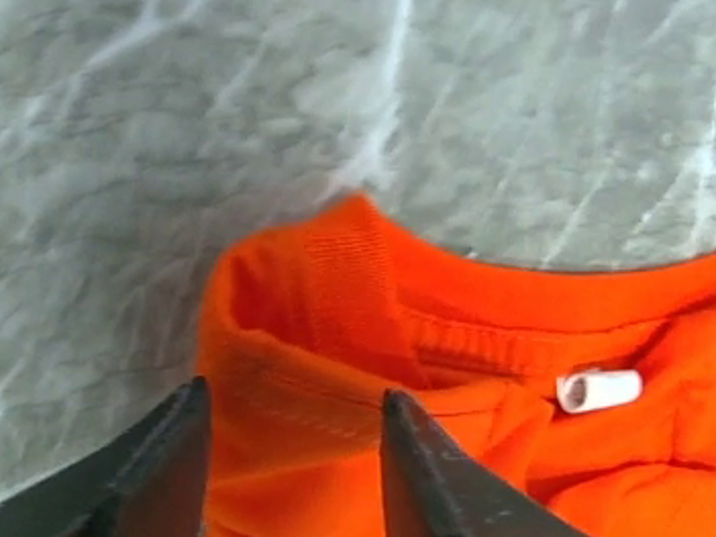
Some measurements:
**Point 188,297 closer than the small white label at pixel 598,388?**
Yes

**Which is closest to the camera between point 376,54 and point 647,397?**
Of point 376,54 and point 647,397, nearest the camera position is point 376,54.

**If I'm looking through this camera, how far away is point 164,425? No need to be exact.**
The camera sees point 164,425 at a depth of 5 inches.

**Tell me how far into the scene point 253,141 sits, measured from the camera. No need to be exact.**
The picture puts point 253,141 at a depth of 6 inches.

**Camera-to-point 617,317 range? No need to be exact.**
From the viewpoint of this photo, point 617,317 is 9 inches away.

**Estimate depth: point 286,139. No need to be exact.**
The distance from the camera to point 286,139 is 7 inches.

